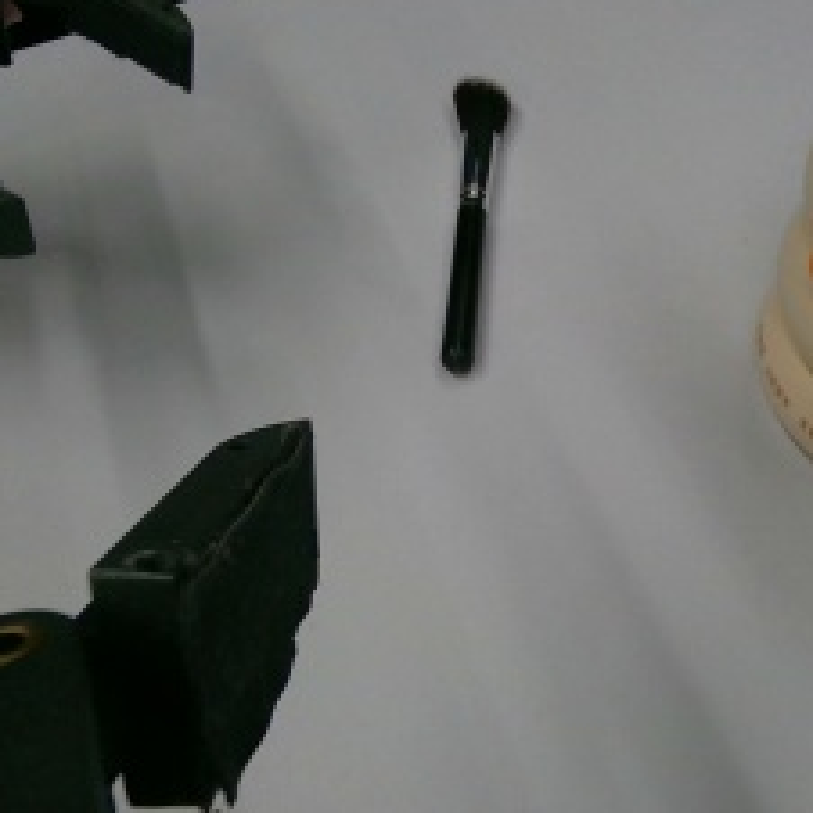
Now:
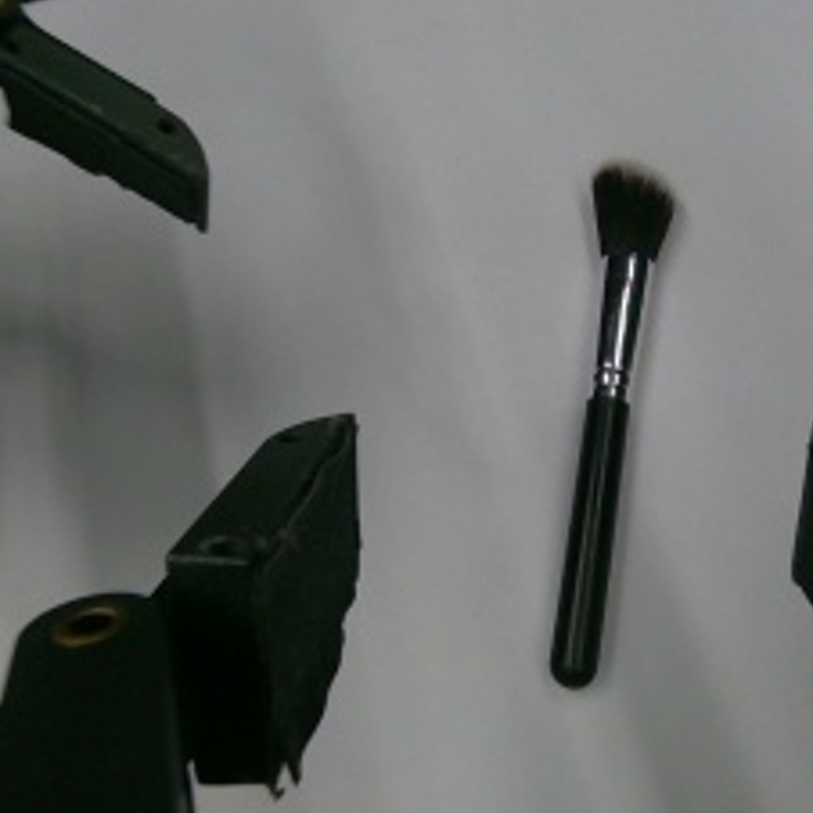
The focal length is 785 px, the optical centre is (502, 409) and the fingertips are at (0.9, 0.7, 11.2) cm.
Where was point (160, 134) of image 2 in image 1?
[162, 12]
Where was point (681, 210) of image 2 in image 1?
[516, 107]
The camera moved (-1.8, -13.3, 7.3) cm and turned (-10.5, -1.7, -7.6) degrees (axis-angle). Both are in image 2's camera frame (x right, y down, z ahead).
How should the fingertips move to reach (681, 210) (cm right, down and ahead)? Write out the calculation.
Same point in image 1: (516, 107)
Lens distortion: small
With the camera's turn undone = (516, 107) rotated by (10.5, 1.7, 7.6) degrees = (596, -66)
Disparity in y = -66 − 210 = -276 px
Pixels from centre = -66 − 409 = -475 px
Depth = (focal length × move down − pixels from centre × move ahead) / disparity = (785 × (-13.3) − (-475) × 7.3) / (-276) = (-10440.5 − (-3467.5)) / (-276) = -6973 / (-276) = 25.3 cm
Right of the camera = (x − centre x) × depth / focal length = (681 − 502) × 25.3 / 785 = 5.8 cm
Down from the camera = (y − centre y) × depth / focal length = (210 − 409) × 25.3 / 785 = -6.4 cm
From the fingertips = (right, down, depth) − fingertips = (5.8, -6.4, 25.3) − (0.9, 0.7, 11.2) = (4.9, -7.1, 14.1) cm
Between the fingers? no
